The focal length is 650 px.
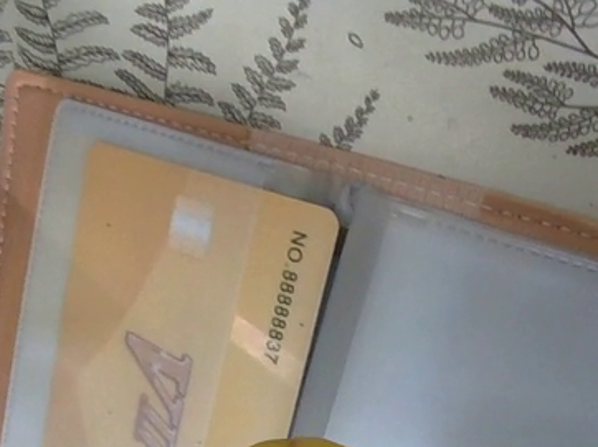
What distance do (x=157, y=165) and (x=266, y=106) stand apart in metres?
0.026

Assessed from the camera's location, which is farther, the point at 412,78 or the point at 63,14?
the point at 63,14

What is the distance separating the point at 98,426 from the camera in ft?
0.463

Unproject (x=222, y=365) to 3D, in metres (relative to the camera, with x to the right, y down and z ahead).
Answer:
(-0.015, 0.028, 0.127)

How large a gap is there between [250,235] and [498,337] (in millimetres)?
48

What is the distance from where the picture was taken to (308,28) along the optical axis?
0.389 feet

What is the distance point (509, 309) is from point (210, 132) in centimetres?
6.4

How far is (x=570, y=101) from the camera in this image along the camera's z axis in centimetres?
10.4

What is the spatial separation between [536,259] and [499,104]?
0.026 m

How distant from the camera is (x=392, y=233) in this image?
11.5 centimetres

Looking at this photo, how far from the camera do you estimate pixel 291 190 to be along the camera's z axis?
12.0 centimetres

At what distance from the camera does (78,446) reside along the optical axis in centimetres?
14.5

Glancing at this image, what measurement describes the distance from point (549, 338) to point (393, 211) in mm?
34

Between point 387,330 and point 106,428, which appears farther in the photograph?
point 106,428

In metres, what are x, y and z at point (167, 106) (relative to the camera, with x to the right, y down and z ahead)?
(-0.027, -0.024, 0.130)

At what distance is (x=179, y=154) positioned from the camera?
0.128m

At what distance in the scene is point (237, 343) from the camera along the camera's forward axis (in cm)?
12.5

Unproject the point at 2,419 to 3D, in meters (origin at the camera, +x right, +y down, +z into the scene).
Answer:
(-0.072, 0.048, 0.155)

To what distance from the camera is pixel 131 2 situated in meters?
0.132

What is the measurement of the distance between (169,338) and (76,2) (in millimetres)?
74

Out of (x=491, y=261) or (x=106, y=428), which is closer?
(x=491, y=261)
